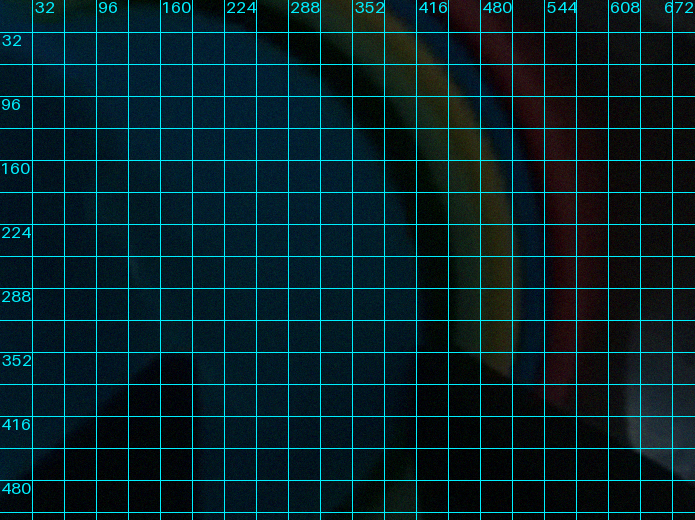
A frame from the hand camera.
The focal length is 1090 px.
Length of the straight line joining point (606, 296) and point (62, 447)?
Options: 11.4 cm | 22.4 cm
11.4 cm
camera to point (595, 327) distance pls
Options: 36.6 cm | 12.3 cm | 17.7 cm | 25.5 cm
17.7 cm
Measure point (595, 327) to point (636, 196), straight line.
2.1 cm
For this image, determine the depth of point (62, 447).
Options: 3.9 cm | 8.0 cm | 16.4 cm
8.0 cm
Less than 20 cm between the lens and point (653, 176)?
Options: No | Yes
Yes
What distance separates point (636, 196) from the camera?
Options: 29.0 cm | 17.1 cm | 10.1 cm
17.1 cm
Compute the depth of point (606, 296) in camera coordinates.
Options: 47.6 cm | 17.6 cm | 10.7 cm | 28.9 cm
17.6 cm
